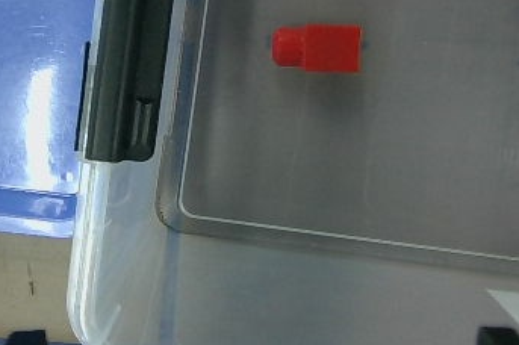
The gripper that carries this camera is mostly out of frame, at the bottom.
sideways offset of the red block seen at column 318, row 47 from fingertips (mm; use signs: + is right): 57
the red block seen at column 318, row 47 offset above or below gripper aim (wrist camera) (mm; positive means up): 50
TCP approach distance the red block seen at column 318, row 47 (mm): 308
